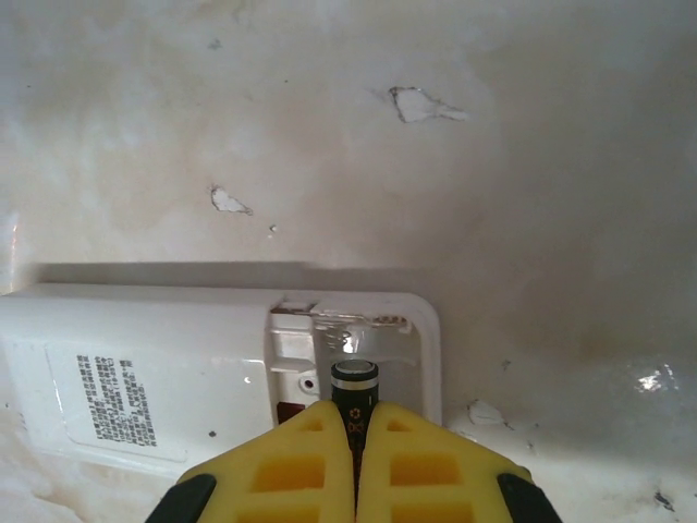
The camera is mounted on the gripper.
<question>Estimate the real-world distance between the dark battery near (354, 394) and the point at (36, 327).
1: 42mm
2: 198mm
3: 19mm
4: 91mm</question>
<answer>4</answer>
<question>how far apart the point at (227, 222) and the white remote control near (153, 377)
1: 43mm
2: 90mm
3: 401mm
4: 190mm</question>
<answer>1</answer>
<question>If I drew a straight line from the point at (29, 59) to the point at (233, 455), how long would it be?
1: 68mm
2: 120mm</question>
<answer>2</answer>
